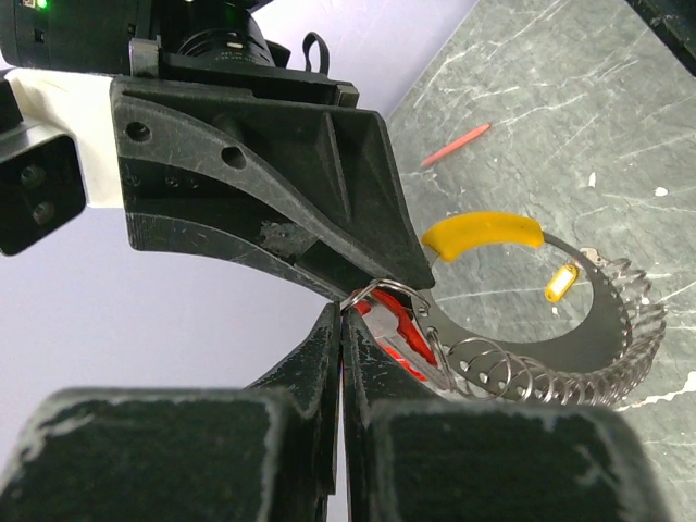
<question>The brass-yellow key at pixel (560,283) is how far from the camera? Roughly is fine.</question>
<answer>roughly 0.48 m</answer>
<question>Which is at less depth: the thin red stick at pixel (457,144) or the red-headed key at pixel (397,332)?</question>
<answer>the red-headed key</answer>
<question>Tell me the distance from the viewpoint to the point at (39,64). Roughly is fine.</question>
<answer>roughly 0.19 m</answer>
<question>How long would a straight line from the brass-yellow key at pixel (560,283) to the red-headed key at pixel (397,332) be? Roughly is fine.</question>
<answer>roughly 0.40 m</answer>
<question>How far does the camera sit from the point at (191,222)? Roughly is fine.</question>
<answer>roughly 0.17 m</answer>
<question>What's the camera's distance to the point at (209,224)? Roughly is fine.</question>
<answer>roughly 0.17 m</answer>
